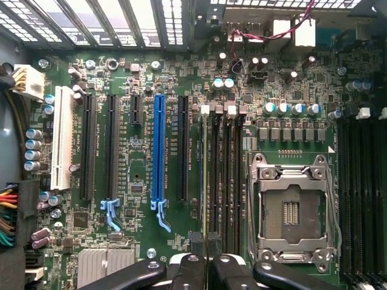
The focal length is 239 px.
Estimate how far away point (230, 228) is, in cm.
20.5
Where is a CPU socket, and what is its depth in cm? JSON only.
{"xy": [291, 209], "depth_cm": 20.8}
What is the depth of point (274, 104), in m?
0.215
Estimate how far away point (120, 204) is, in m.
0.206
